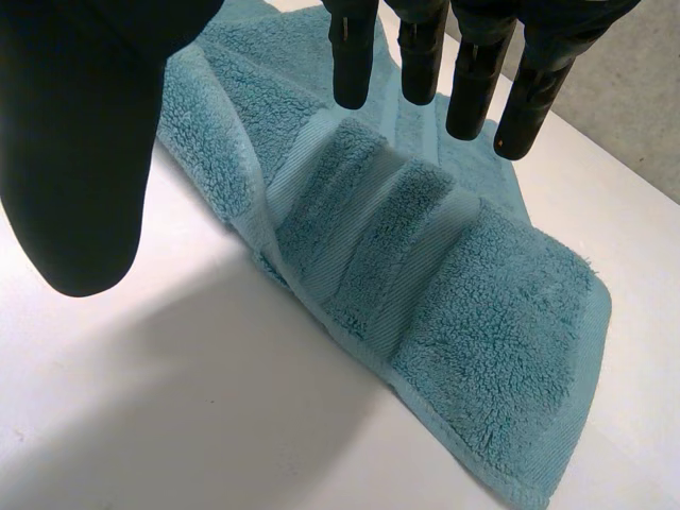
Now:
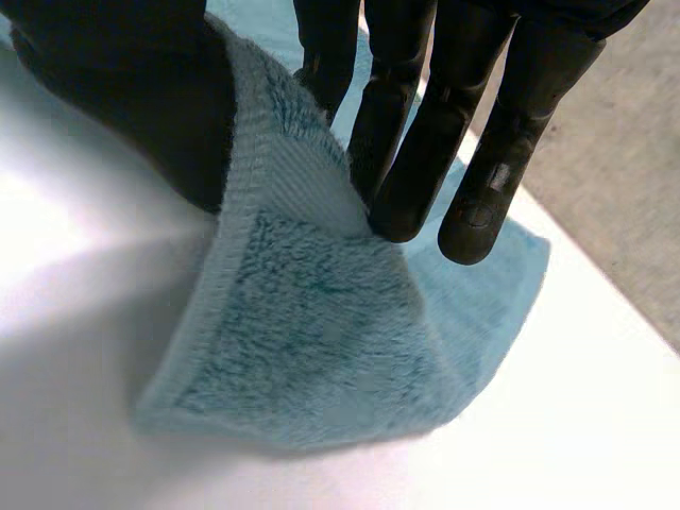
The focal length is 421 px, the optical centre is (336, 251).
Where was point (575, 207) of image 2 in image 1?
[597, 115]
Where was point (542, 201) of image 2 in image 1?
[566, 116]
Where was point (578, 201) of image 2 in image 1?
[599, 109]
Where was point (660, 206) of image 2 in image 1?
[678, 97]
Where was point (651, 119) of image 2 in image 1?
[659, 17]
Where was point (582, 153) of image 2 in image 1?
[597, 64]
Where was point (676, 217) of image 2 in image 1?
out of view
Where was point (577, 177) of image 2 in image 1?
[595, 88]
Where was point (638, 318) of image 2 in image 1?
[670, 203]
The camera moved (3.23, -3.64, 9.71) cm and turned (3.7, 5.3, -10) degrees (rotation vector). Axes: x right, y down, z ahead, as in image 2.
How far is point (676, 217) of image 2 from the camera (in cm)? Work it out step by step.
Same point in image 1: out of view, so can't triangulate
Estimated depth ≈ 50.3 cm
